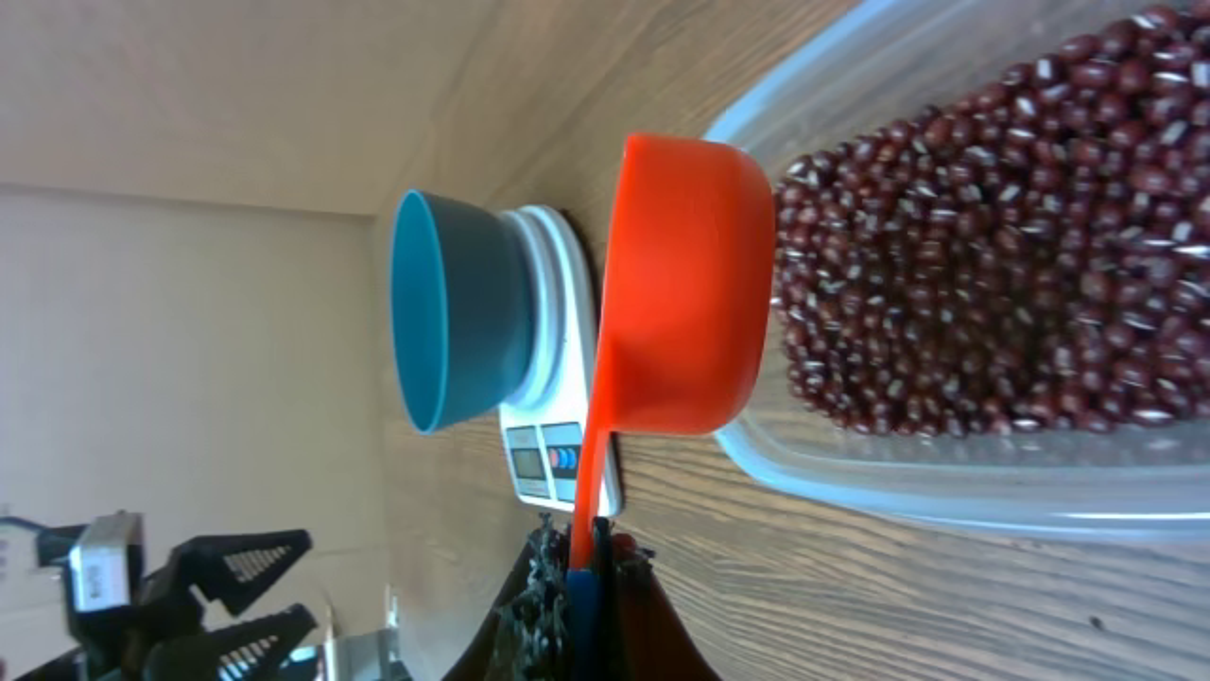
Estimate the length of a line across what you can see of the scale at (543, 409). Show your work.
Real size ≈ 21.6 cm
Edges: (546, 505), (549, 208)
Apparent size = √((549 - 546)² + (505 - 208)²) = 297 px
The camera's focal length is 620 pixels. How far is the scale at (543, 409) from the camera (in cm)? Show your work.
Distance from the camera = focal length × real size / apparent size = 620 × 21.6 / 297 = 45.1 cm
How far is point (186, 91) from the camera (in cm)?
65.9
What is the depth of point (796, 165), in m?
0.196
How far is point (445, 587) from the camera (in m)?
0.779
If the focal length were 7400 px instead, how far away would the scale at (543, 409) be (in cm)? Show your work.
Distance from the camera = focal length × real size / apparent size = 7400 × 21.6 / 297 = 538.2 cm
